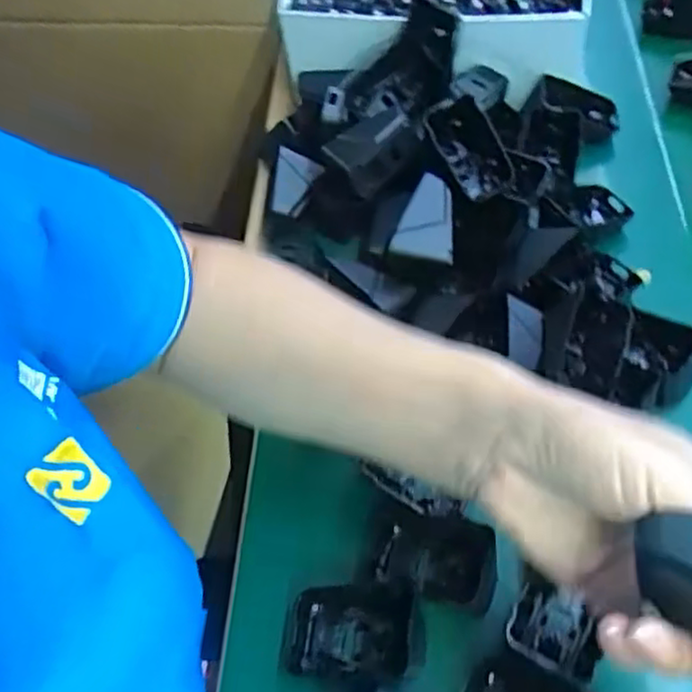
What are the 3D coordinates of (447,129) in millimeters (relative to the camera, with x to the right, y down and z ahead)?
(72, -151, 480)

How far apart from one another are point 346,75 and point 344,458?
13.19 inches

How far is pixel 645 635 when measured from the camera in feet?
0.71

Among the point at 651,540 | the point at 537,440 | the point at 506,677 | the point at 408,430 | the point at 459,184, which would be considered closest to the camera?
the point at 651,540

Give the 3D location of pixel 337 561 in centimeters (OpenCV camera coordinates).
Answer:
(-0.3, 12.1, 39.7)

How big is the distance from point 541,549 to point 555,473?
0.04 meters

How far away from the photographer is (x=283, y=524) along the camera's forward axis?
40.6 cm

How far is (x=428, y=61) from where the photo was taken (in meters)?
0.52

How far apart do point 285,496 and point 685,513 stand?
0.24 metres

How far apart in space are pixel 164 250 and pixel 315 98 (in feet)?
1.08

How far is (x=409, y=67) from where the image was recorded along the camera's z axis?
0.53 metres

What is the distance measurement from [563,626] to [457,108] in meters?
0.33

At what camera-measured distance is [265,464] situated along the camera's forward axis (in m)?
0.41

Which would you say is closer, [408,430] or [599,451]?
[599,451]

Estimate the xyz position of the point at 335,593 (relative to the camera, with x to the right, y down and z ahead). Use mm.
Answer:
(-4, 129, 369)

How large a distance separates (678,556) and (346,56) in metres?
0.48

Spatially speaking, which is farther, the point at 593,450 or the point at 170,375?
the point at 170,375

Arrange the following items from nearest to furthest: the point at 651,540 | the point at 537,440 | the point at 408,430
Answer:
1. the point at 651,540
2. the point at 537,440
3. the point at 408,430

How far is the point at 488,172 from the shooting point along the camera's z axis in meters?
0.48

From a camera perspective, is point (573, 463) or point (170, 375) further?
point (170, 375)

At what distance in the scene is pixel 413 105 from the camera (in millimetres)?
534

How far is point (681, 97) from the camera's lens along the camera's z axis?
1.964 ft

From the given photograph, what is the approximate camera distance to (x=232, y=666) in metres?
0.38
